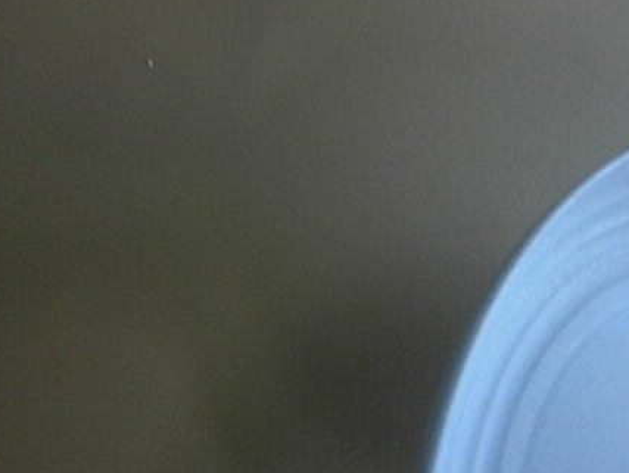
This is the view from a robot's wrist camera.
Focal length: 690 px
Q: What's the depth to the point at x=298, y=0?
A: Somewhere near 0.239 meters.
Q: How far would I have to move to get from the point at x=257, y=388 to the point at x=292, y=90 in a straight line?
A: Estimated: 0.102 meters.
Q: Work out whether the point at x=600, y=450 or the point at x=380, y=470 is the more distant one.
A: The point at x=380, y=470 is farther.
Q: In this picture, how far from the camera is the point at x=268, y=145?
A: Close to 0.236 meters.
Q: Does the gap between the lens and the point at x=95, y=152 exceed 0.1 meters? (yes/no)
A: Yes.
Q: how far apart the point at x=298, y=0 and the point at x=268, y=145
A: My estimate is 0.052 meters.
